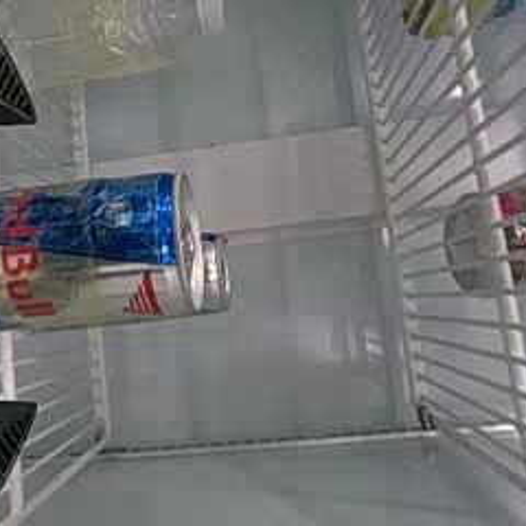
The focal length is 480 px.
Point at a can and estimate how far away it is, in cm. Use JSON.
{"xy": [71, 255], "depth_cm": 15.4}
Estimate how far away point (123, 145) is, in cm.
48.2
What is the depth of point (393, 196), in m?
0.416
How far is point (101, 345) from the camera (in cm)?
45.1
